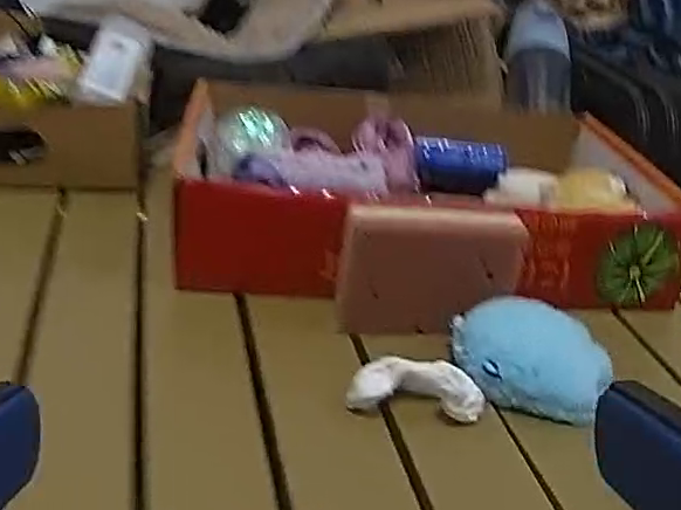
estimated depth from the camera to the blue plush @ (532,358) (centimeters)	41.6
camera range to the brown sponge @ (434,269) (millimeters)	464
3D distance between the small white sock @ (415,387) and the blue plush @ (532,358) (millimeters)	60
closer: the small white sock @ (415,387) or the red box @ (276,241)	small white sock
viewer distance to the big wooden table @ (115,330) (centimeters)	45.2
